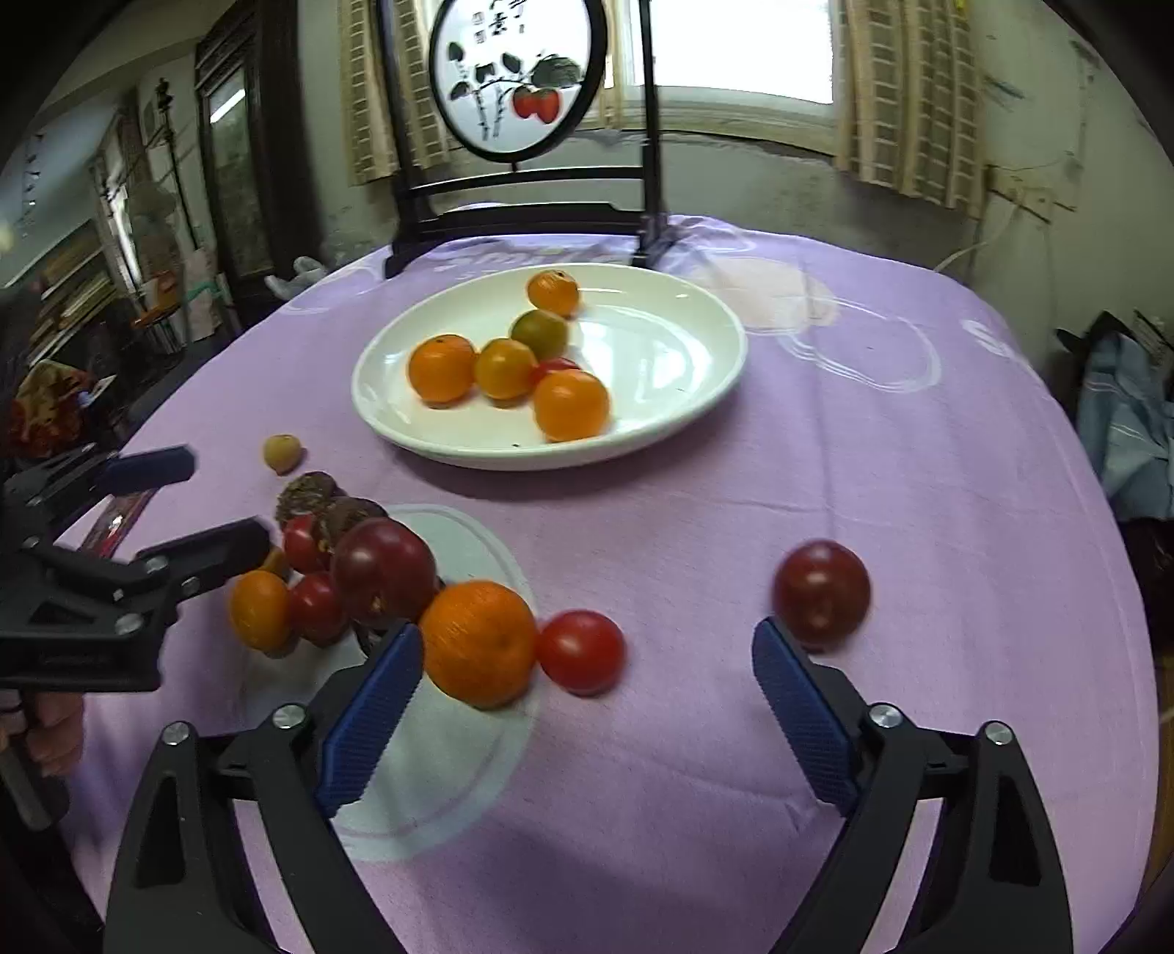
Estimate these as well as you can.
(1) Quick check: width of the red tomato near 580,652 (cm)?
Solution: 3.2 cm
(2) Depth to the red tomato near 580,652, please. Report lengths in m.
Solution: 0.143 m
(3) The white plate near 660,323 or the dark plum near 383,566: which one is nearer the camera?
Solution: the dark plum
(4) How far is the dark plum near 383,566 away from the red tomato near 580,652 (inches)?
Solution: 2.8 in
